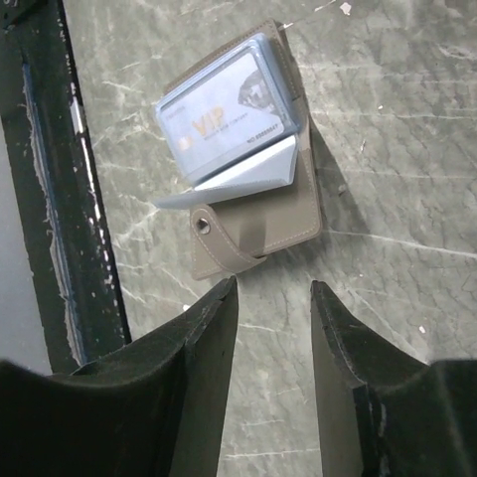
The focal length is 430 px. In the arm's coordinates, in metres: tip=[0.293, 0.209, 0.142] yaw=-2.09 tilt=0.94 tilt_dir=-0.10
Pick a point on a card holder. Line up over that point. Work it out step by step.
Card holder: pixel (243, 228)
Spot straight below the gripper: (385, 259)
Gap right in the picture ≈ -0.083 m
Gap up in the picture ≈ 0.019 m
Picture right, in the arm's axes = (cos(yaw), sin(yaw)) = (cos(-2.09), sin(-2.09)) = (-0.496, -0.868)
Picture up, in the arm's axes = (-sin(yaw), cos(yaw)) = (0.868, -0.496)
Move = gap right · picture right + gap up · picture up = -0.083 · (-0.496, -0.868) + 0.019 · (0.868, -0.496) = (0.058, 0.063) m
Target = tip + move = (0.293, 0.209) + (0.058, 0.063) = (0.351, 0.272) m
Distance to move = √(0.058² + 0.063²) = 0.086 m
Lined up to begin with (within 0.02 m)? 0.086 ≥ 0.02, so no
